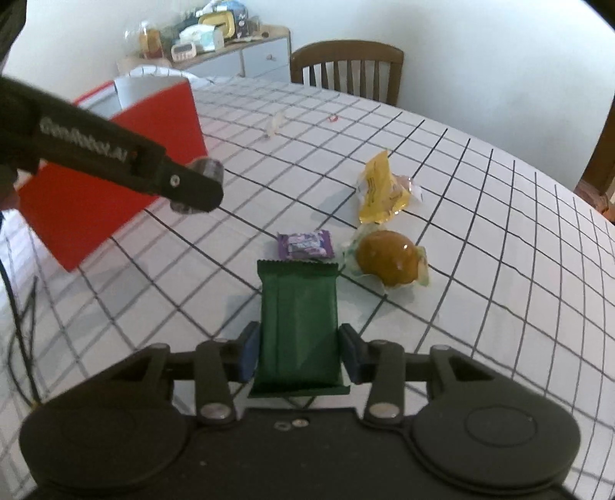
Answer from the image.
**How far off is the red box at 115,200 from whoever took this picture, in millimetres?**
233

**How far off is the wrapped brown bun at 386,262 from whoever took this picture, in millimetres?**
187

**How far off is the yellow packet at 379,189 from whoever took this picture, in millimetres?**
225

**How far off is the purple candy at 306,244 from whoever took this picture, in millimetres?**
215

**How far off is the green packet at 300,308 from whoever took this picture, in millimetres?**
137

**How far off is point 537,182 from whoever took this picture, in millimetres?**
286

